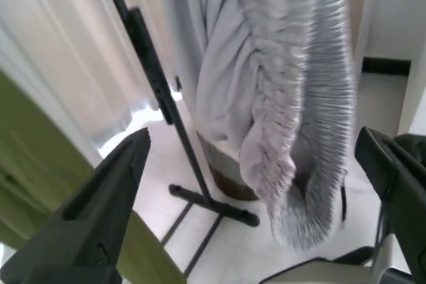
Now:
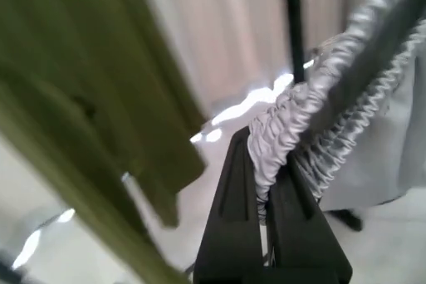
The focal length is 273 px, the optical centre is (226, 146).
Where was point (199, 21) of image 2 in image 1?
[52, 54]
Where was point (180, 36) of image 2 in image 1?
[32, 75]
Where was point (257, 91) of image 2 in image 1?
[140, 112]
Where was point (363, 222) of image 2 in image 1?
[256, 217]
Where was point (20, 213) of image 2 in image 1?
out of view
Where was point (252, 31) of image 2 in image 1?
[116, 55]
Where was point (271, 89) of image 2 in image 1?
[153, 109]
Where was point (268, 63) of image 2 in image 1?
[143, 83]
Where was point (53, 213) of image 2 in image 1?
out of view
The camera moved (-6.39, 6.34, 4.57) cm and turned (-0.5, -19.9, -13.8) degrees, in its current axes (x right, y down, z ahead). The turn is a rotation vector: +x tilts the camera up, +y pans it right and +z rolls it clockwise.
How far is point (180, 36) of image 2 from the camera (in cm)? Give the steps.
Same point in image 1: (32, 75)
Lens distortion: small
Without the rotation = (32, 75) rotated by (0.5, 19.9, 13.8) degrees = (168, 55)
Parallax in y = 55 - 36 = 19 px
Pixels from centre = 55 - 146 = -91 px
Depth = (focal length * move down - pixels from centre * move ahead) / parallax = (273 * 6.34 - (-91) * 4.57) / 19 = (1730.82 - (-415.87)) / 19 = 2146.69 / 19 = 113.0 cm
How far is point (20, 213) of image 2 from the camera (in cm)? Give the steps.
Same point in image 1: out of view, so can't triangulate
Depth ~ 107.9 cm
